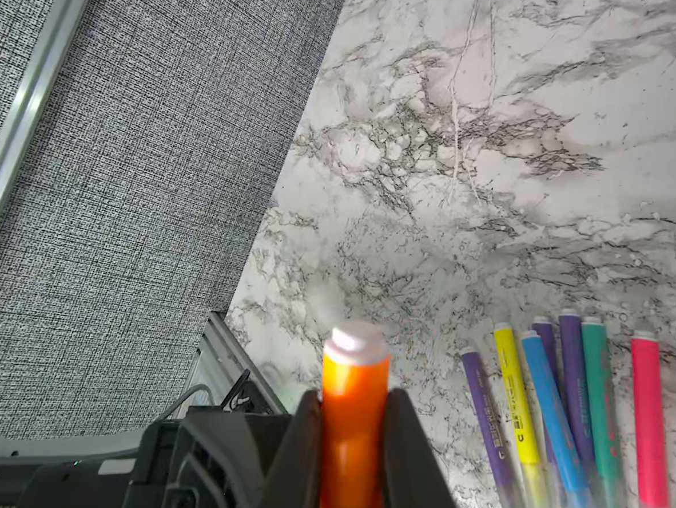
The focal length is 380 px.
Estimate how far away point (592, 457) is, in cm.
27.0
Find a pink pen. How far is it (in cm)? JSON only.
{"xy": [644, 344], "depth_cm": 26.6}
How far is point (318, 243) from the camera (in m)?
0.592
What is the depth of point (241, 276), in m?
0.816
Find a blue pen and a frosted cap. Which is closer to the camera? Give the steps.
Blue pen: pixel (557, 425), depth ≈ 27.7 cm
Frosted cap: pixel (355, 346), depth ≈ 8.2 cm
Comparison: 8.2 < 27.7
Answer: frosted cap
